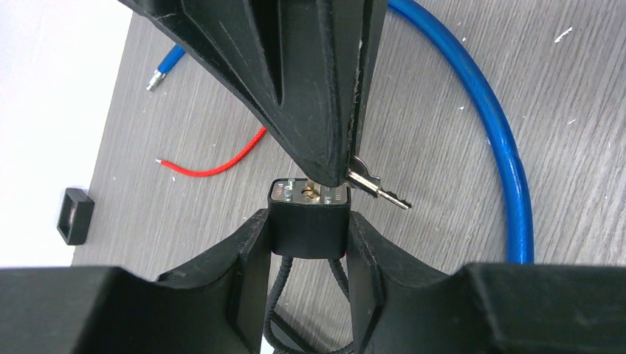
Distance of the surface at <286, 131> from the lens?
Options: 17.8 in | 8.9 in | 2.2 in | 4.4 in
4.4 in
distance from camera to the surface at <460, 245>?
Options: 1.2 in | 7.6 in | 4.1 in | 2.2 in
7.6 in
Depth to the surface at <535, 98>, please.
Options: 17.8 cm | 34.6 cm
17.8 cm
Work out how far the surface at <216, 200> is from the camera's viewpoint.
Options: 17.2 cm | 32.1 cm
32.1 cm
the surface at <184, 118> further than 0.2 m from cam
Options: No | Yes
Yes
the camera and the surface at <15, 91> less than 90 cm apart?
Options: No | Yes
Yes
